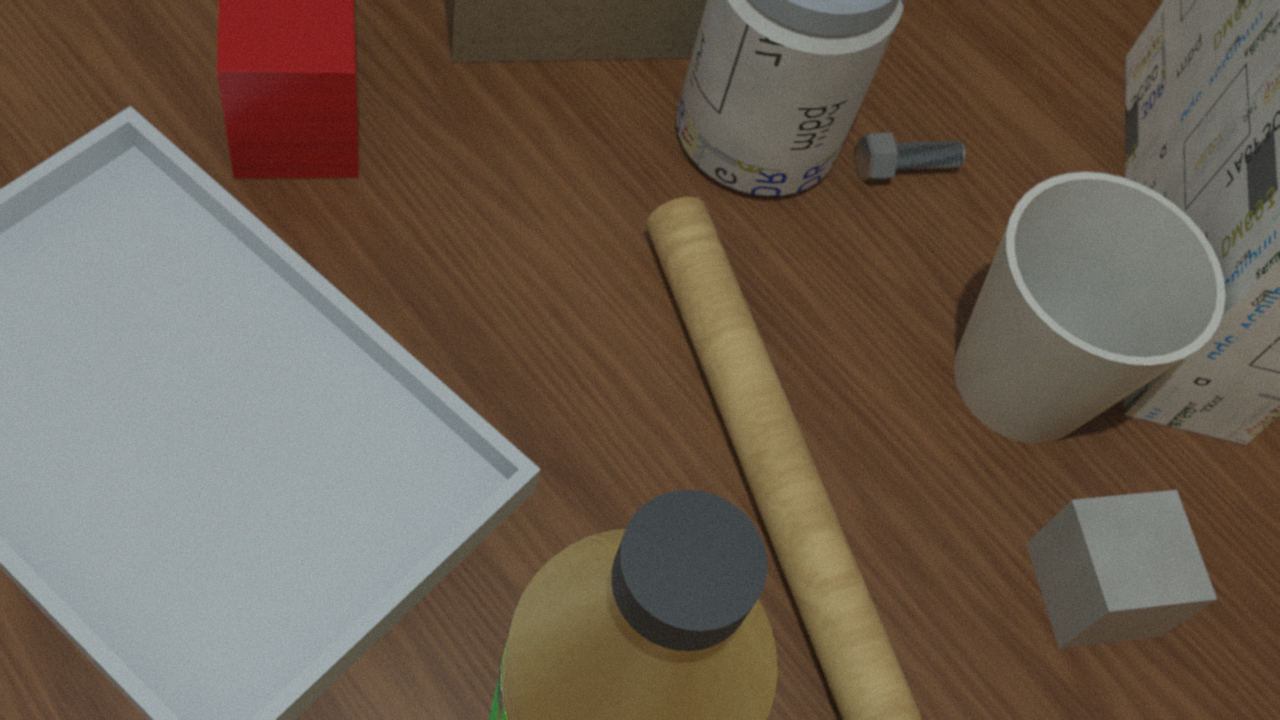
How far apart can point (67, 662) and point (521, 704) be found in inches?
8.15

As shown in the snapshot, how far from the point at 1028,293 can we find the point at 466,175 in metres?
0.230

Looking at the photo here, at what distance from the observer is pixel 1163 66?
2.018ft

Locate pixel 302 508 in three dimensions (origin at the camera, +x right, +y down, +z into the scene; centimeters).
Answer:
(-11.8, 5.2, 49.0)

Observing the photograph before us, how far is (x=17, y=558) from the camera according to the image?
17.75 inches

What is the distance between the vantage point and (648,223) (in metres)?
0.560

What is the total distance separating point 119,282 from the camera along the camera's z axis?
1.713 feet

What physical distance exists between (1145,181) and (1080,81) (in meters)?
0.075

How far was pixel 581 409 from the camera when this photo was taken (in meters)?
0.530

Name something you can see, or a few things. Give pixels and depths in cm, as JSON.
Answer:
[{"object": "block", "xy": [1119, 569], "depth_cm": 48.5}, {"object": "bottle", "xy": [646, 622], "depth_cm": 27.8}]

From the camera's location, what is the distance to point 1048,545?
1.689 feet

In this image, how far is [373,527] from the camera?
49.1 centimetres

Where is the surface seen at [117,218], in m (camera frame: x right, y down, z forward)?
(-0.199, -0.054, 0.535)

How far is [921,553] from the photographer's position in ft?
1.714

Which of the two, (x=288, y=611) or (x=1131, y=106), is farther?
(x=1131, y=106)

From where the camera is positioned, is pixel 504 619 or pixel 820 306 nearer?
pixel 504 619

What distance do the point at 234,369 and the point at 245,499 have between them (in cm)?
5.2
